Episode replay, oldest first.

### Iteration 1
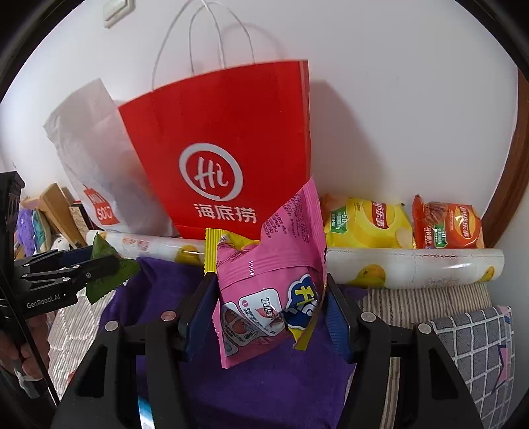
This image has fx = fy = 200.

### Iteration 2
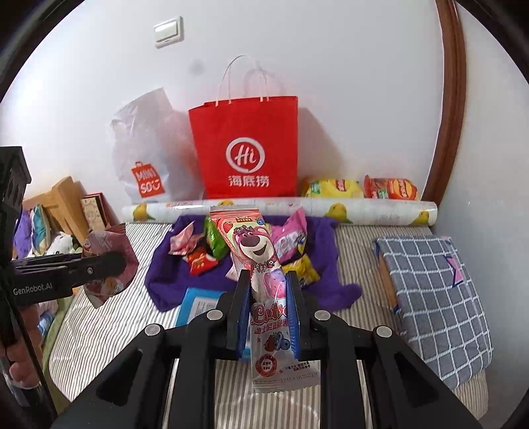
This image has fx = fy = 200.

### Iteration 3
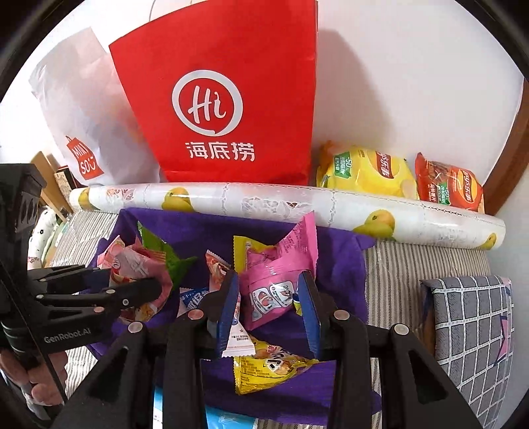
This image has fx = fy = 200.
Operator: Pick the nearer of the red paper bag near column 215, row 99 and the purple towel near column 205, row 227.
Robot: The red paper bag
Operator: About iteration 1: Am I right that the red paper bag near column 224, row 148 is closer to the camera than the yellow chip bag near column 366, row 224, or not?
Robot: Yes
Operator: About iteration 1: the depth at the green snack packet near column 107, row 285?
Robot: 14.7 cm
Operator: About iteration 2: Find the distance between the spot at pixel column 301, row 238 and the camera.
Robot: 36.9 cm
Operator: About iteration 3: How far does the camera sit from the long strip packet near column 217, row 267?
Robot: 19.8 cm
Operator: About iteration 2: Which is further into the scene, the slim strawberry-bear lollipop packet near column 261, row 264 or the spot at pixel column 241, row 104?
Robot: The spot at pixel column 241, row 104
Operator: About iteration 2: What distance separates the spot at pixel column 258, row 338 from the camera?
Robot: 9.5 cm
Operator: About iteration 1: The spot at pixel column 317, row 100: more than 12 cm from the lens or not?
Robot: Yes
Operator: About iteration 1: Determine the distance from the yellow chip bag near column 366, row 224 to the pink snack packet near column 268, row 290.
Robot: 25.2 cm
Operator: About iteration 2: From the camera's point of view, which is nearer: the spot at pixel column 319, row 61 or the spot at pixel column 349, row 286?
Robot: The spot at pixel column 349, row 286
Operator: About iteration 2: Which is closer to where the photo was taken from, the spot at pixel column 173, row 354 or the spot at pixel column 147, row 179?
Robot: The spot at pixel column 173, row 354
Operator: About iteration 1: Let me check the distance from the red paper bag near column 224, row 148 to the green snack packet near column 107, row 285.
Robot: 18.8 cm
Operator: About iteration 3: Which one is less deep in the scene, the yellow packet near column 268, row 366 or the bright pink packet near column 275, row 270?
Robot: The yellow packet
